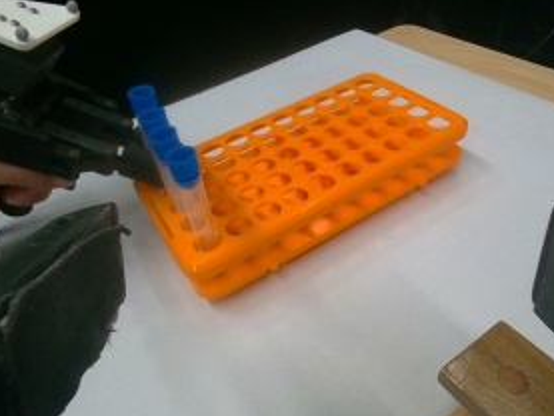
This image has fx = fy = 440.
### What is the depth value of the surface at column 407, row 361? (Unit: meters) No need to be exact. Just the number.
0.25

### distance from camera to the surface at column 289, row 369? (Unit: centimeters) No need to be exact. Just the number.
26

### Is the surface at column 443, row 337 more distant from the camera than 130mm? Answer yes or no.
yes

